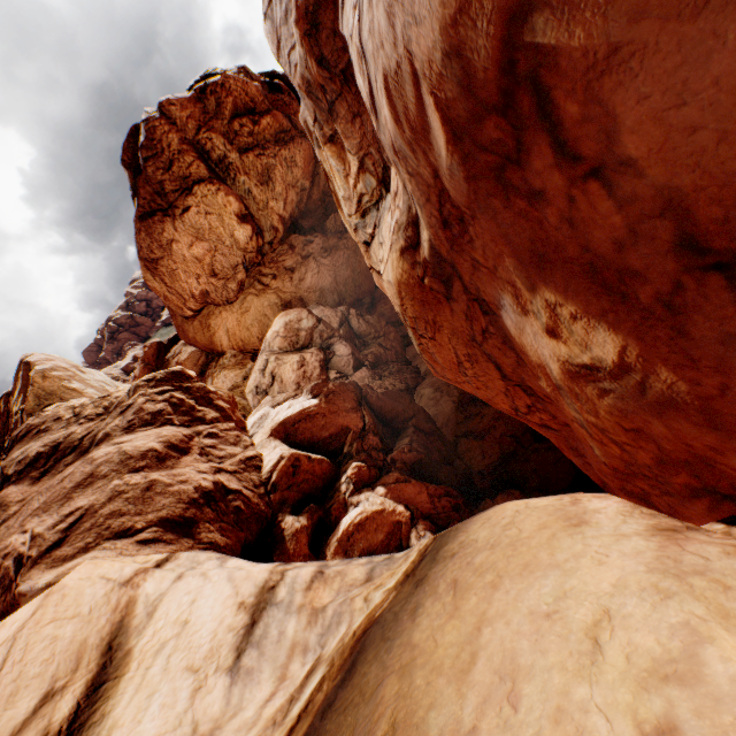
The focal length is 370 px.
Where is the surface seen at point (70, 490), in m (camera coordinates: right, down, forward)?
(-12.48, 5.14, 15.45)

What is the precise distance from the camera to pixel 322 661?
2662 millimetres

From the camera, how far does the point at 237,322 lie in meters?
38.2

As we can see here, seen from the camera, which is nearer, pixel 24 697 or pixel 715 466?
pixel 24 697

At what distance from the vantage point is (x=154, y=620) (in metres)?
3.68

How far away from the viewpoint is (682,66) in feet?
8.57

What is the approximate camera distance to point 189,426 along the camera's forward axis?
65.5 feet

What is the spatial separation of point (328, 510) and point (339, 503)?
2.01 feet

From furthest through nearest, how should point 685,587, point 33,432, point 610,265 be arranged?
point 33,432 > point 610,265 > point 685,587

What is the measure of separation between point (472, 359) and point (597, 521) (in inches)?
306

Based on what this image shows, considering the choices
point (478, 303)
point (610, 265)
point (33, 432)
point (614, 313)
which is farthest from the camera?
point (33, 432)

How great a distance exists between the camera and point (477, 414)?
1018 inches

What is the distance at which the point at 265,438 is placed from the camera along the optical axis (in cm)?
2009

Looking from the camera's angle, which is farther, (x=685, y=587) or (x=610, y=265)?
(x=610, y=265)

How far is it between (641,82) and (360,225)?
1384 cm

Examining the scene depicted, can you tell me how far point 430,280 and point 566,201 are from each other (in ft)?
17.8

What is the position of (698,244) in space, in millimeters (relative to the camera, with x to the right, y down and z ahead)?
(3236, -1210, 3602)

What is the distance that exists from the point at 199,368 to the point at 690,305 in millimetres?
45767

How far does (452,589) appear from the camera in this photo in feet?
7.91

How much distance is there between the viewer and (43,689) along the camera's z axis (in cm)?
331

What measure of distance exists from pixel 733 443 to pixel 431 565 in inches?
167

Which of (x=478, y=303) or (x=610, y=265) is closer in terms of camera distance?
(x=610, y=265)

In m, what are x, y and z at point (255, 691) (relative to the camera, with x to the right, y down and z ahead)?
(-0.84, 2.42, 2.75)
